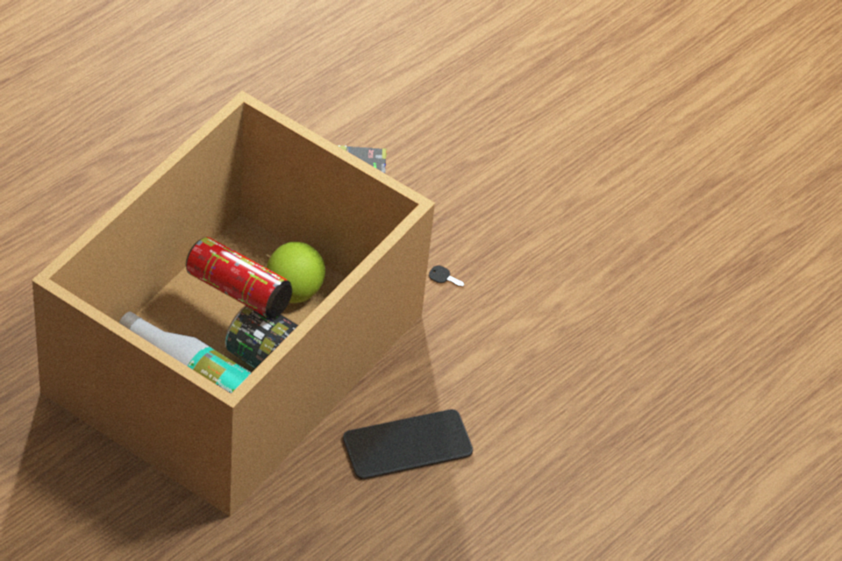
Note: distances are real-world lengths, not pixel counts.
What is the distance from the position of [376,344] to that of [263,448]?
235 mm

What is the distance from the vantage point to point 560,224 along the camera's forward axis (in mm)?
3358

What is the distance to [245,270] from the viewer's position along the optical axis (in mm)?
3098

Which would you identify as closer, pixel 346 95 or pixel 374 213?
pixel 374 213

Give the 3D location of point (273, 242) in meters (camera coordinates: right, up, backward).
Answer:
(-0.195, 0.050, -3.298)

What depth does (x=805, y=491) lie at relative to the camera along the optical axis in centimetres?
310.7

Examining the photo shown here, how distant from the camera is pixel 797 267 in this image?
131.52 inches

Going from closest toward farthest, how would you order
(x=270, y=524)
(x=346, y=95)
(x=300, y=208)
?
(x=270, y=524) → (x=300, y=208) → (x=346, y=95)

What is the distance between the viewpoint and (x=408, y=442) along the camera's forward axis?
3100 mm

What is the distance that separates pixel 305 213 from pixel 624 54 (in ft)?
1.983

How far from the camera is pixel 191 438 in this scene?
2.956 m

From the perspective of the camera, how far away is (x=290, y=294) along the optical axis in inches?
122.57

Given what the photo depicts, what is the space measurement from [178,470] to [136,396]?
0.114 m

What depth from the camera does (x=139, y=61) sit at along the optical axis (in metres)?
3.495

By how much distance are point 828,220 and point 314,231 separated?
2.323ft

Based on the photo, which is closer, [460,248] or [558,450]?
[558,450]

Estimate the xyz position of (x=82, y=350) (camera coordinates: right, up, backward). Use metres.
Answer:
(-0.402, -0.083, -2.981)
